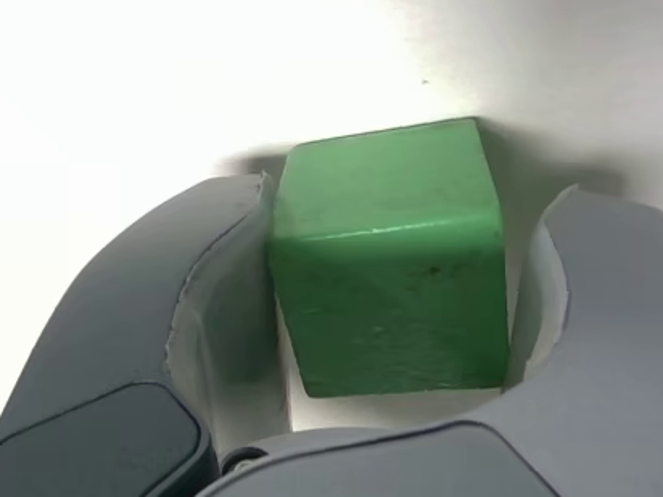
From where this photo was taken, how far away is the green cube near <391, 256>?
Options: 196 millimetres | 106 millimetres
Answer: 106 millimetres
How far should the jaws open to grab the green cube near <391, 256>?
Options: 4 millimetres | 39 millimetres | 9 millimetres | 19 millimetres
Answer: 39 millimetres
